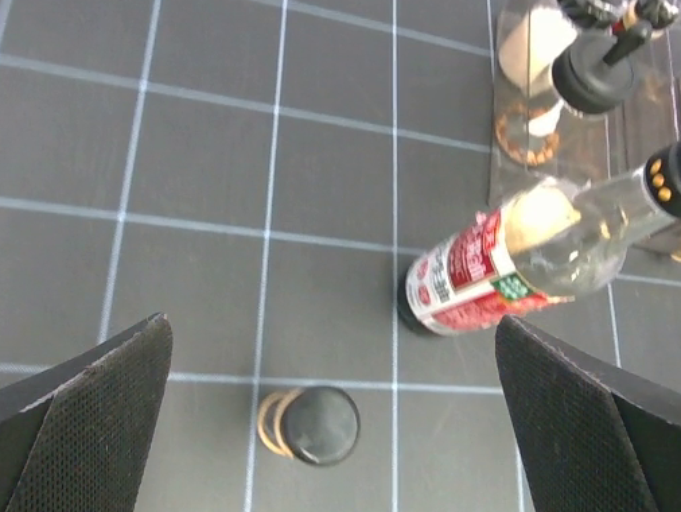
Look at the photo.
Along the camera's viewing axis, the spot at <521, 130> is 486 millimeters out.
In the real scene, the spot at <53, 329> and the spot at <166, 426> are separated by 96 millimeters, point to point.
The distance from the camera to the spot at <166, 426> is 343 millimeters.
The segment joining the spot at <162, 218> and the spot at <100, 229> has a length of 42 millimeters.
Looking through the camera, the spot at <53, 329> is about 340 millimeters away.
Straight-line distance, the spot at <73, 309> to the spot at <521, 130>: 400 millimeters.
